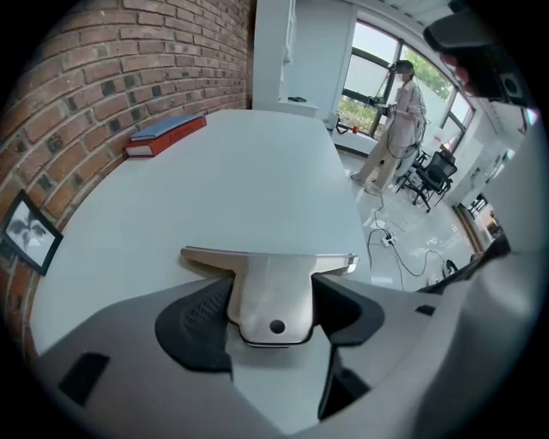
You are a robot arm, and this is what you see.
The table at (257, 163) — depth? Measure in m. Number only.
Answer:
0.233
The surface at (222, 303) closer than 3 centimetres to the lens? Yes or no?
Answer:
No.
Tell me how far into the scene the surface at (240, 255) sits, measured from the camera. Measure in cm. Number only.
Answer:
9.3
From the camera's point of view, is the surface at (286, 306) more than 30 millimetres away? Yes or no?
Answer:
Yes.
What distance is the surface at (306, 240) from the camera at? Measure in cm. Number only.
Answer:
14.1
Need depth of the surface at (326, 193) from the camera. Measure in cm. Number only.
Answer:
19.6
